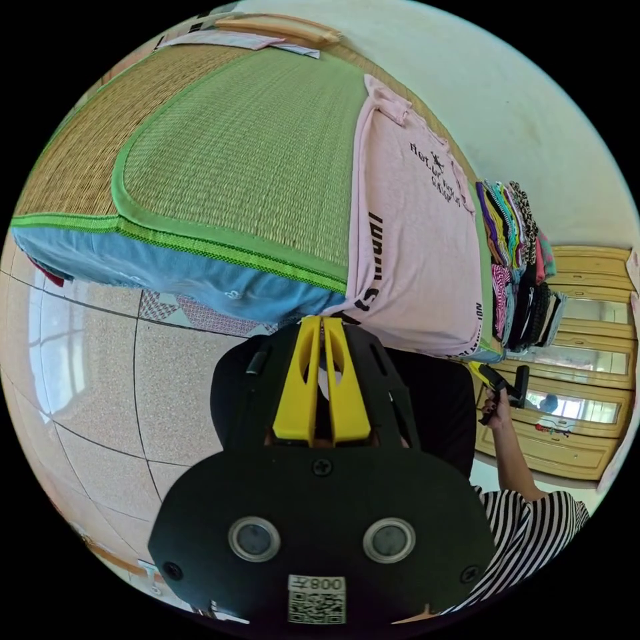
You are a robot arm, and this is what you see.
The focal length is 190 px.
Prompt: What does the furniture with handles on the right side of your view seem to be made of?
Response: It seems to be made of light yellowish wood.

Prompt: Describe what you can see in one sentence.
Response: A pale pink shirt with black lettering lies on a bed covered with a woven mat, next to stacks of folded clothes, while a person in a striped top holds a second gripper in front of wooden furniture.

Prompt: Range to the spot at pixel x=363, y=321?
Response: 11.5 inches

Prompt: Which sits in front relative to the camera, the spot at pixel x=459, y=343 or the pink short-sleeve shirt near x=413, y=267?
Response: The pink short-sleeve shirt near x=413, y=267

Prompt: Work out how far the spot at pixel x=292, y=248 is from the camera's viewpoint.
Response: 8.2 inches

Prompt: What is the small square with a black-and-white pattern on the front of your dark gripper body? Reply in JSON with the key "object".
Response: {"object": "QR code sticker"}

